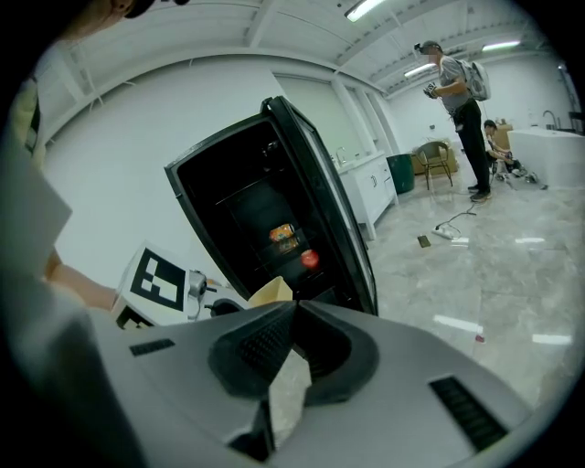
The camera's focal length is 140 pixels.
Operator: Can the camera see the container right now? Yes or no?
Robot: Yes.
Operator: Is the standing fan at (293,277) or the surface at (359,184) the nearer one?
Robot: I'd need a view that shows the standing fan, and this one doesn't.
